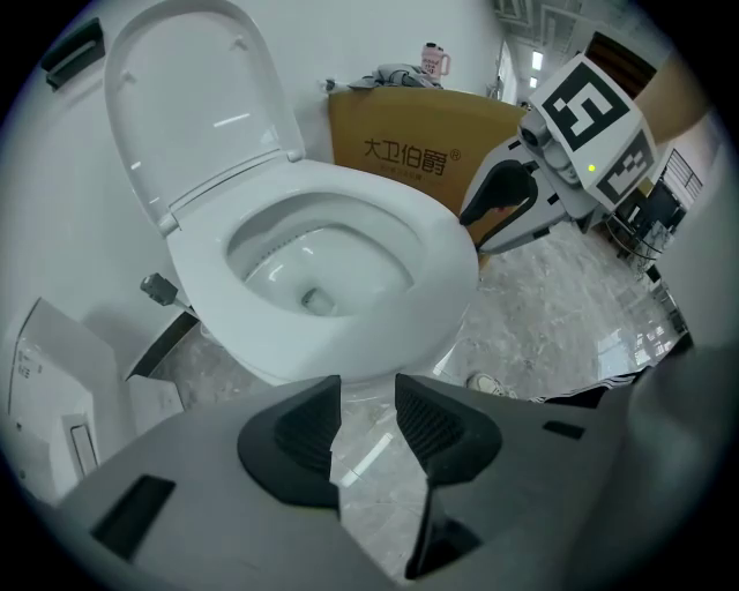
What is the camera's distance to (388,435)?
0.427m

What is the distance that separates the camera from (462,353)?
56.4cm

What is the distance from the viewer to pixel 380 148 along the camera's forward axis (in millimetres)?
545

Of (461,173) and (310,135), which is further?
(310,135)

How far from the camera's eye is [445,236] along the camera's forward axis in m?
0.192

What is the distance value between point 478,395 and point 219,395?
738 millimetres

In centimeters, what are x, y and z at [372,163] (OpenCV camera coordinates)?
(1.9, -53.3, 61.2)

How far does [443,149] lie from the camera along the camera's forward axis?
0.417 meters

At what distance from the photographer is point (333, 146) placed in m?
0.675

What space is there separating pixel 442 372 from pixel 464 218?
1.707ft

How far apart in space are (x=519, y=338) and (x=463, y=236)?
0.692m

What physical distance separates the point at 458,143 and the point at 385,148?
27.4 cm

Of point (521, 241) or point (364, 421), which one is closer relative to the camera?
point (521, 241)

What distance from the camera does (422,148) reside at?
456mm

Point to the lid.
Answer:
(195, 92)

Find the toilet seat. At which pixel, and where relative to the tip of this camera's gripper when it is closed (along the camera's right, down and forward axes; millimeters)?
(445, 242), offset (81, -112, 76)

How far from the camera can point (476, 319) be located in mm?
633

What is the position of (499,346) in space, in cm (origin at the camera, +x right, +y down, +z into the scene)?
(51.1, 20.8, 56.5)

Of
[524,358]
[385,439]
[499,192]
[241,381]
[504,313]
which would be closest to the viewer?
[499,192]
